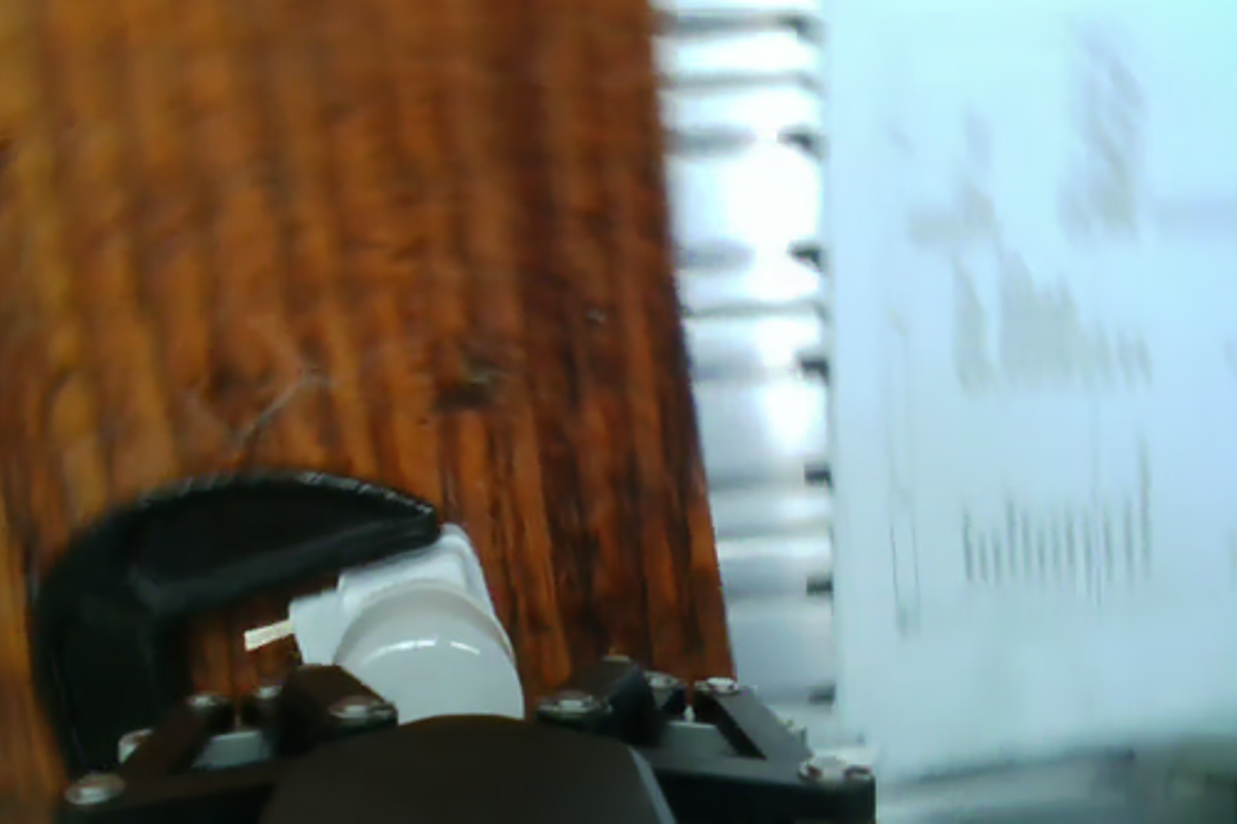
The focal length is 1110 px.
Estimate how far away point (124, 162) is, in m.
0.36
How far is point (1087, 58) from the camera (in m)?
0.38
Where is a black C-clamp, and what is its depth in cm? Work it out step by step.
Position in the image: (223, 538)
Edge pixels: (37, 692), (340, 478)
Size in pixels = sqrt((340 - 37)^2 + (692 - 478)^2) = 371 px
True size ≈ 12.2 cm
Distance from the camera = focal length * true size / size in pixels = 1110 * 12.2 / 371 = 36.5 cm
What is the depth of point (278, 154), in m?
0.37
